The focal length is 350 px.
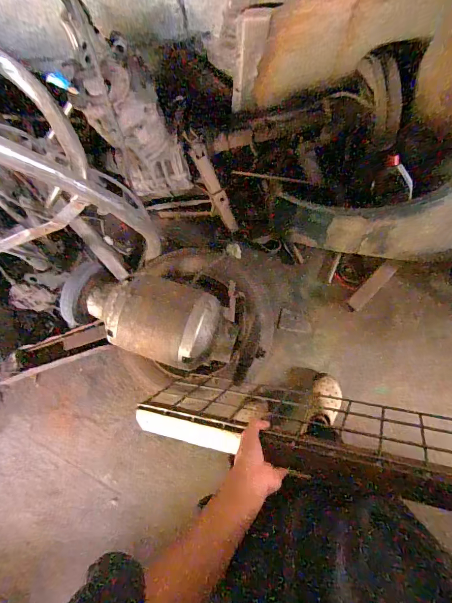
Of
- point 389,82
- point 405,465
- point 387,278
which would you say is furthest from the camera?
point 387,278

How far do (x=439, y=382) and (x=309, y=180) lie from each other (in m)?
0.815

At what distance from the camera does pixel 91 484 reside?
1.249 m

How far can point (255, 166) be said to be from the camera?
3.818 feet

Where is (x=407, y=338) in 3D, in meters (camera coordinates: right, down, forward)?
(0.610, 0.126, 1.169)

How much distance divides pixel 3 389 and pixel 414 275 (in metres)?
1.504

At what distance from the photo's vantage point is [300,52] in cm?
93.6

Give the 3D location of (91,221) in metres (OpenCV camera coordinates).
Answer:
(-0.435, -0.259, 1.123)

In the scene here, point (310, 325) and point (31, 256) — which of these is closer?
point (31, 256)

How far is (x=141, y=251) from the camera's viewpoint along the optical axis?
1222 millimetres

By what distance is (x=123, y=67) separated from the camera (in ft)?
2.514

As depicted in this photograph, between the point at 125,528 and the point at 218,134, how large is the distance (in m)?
1.363

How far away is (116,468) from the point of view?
1.247 m

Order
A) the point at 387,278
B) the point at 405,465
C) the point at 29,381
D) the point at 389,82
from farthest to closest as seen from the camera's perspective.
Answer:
the point at 29,381
the point at 387,278
the point at 389,82
the point at 405,465

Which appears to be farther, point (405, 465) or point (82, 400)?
point (82, 400)

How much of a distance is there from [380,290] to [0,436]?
149.0 centimetres

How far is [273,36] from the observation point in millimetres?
887

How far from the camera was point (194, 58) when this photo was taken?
1043 millimetres

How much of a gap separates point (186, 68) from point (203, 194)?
36.7 centimetres

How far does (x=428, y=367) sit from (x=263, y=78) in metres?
1.051

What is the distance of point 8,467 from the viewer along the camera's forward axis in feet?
4.349

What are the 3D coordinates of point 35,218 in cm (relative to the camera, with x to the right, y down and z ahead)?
(-56.2, -24.5, 102.1)

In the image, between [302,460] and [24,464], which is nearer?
[302,460]
